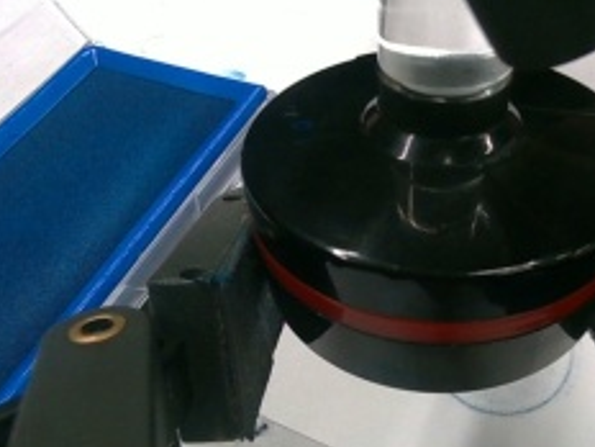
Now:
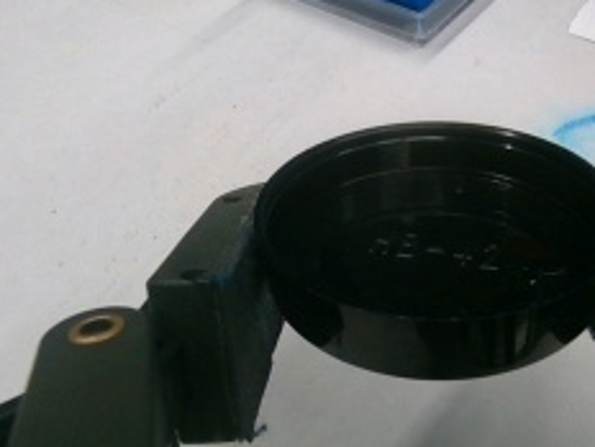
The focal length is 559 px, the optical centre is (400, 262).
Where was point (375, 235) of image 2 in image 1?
moved
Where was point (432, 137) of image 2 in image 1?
moved
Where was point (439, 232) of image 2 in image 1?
moved
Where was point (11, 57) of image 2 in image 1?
out of view
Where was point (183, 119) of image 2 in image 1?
out of view
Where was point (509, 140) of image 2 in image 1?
moved
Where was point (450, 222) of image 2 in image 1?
moved
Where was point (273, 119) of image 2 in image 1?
out of view
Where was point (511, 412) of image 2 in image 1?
out of view
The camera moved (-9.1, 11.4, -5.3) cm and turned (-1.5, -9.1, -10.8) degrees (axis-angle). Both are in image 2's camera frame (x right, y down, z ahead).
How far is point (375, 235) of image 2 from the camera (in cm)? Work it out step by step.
Match in image 1: it moved, so can't triangulate
Estimated depth ≈ 9.2 cm
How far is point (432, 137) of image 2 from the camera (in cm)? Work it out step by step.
Match in image 1: it moved, so can't triangulate
Estimated depth ≈ 9.5 cm
